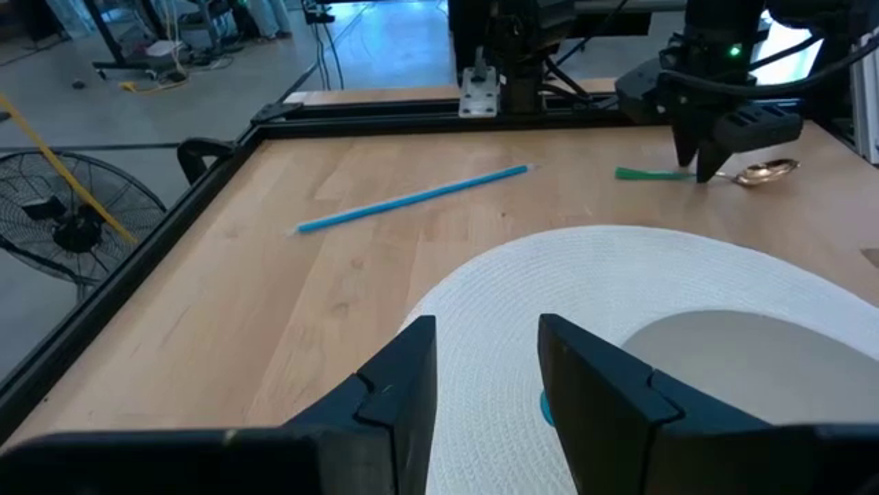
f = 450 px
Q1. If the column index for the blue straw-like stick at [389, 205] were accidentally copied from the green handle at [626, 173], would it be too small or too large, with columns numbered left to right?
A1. too large

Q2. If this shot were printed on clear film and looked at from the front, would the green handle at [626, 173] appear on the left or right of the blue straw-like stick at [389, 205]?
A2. right

